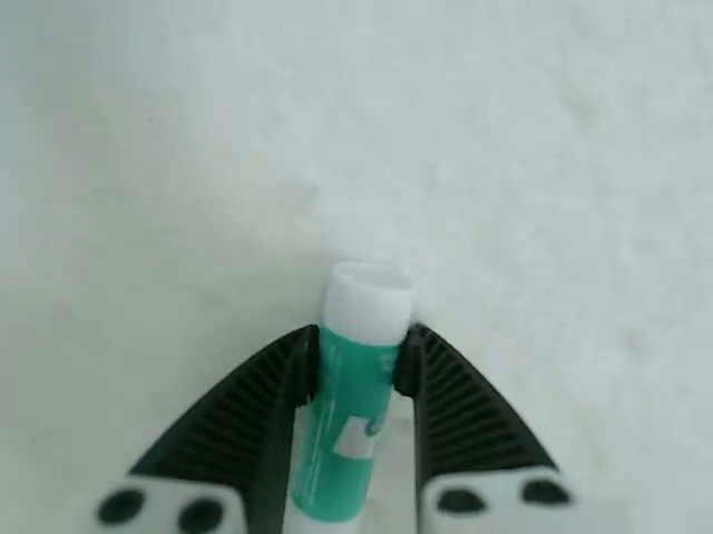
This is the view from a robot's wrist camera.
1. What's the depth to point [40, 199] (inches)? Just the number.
6.1
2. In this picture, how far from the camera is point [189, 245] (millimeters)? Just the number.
153
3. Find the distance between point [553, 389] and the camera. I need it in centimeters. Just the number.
15.8
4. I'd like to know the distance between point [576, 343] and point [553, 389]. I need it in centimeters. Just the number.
1.7
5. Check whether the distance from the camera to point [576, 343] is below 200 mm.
yes
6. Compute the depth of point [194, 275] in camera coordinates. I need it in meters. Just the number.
0.155
